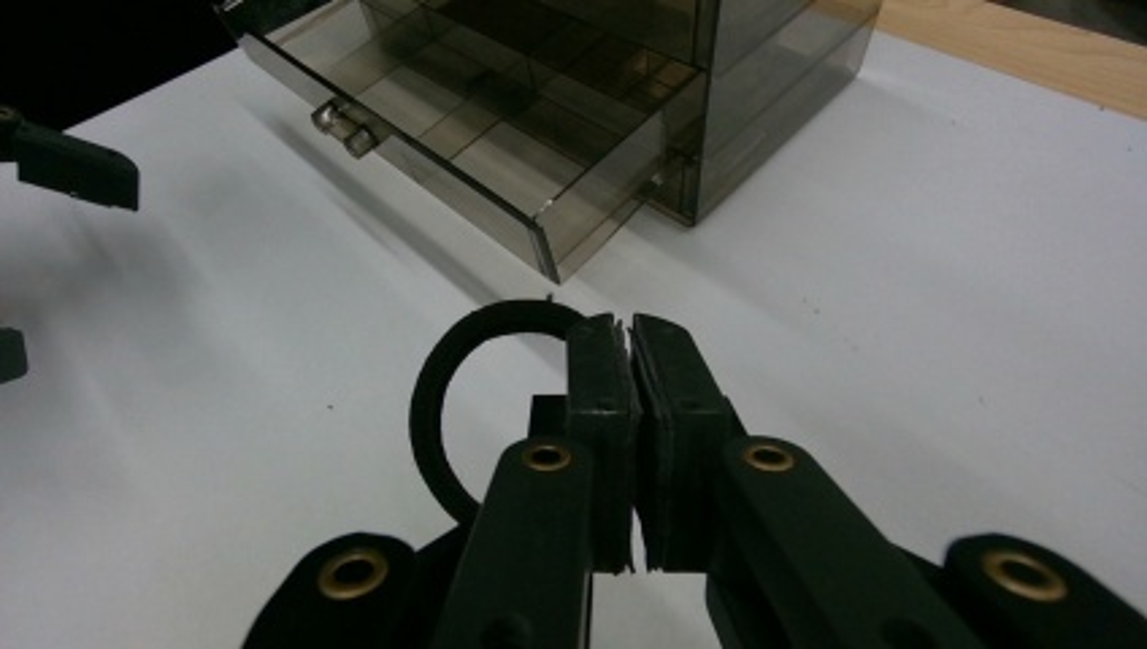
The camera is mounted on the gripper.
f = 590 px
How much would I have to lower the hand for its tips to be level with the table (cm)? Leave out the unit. 9.2
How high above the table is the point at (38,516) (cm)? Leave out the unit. 0.0
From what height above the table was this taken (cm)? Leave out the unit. 18.8
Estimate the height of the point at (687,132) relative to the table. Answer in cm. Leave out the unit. 5.1
